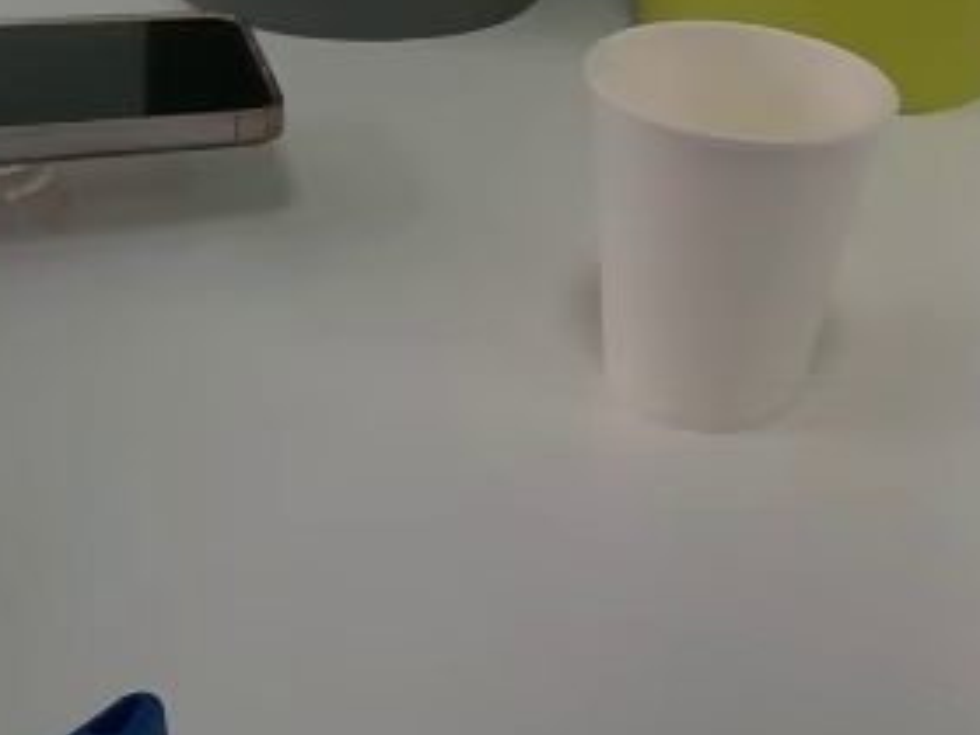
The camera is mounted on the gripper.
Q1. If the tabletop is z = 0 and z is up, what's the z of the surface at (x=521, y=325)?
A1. It's 0.0 cm up.

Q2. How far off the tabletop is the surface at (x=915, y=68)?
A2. It's 1.9 cm up.

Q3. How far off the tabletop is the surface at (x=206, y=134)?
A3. Its height is 3.4 cm.

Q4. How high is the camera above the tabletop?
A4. The camera is at 19.8 cm.

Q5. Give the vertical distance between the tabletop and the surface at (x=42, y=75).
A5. Its height is 3.9 cm.

